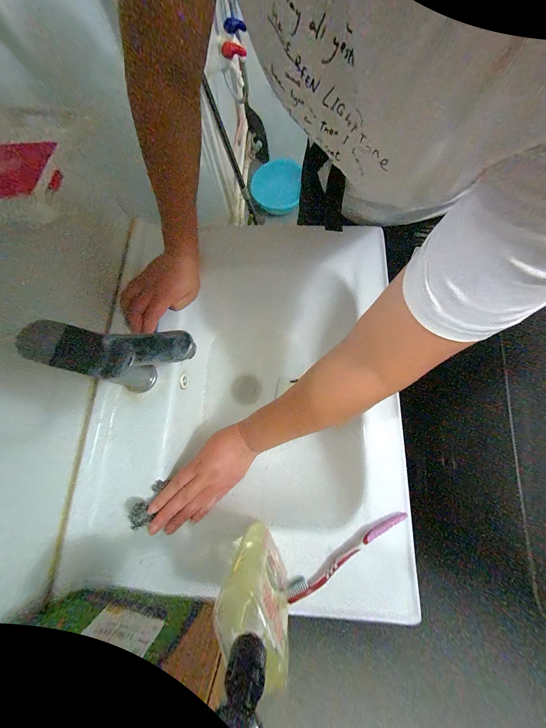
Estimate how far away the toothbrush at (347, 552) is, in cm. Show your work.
Edges: (286, 597), (405, 512)
Real span across the view ≈ 19.1 cm
Span in pixels = √((405 - 286)² + (597 - 512)²) = 146 px
Focal length ≈ 230 px
Depth = focal length · real span / span in pixels = 230 · 19.1 / 146 = 30.1 cm
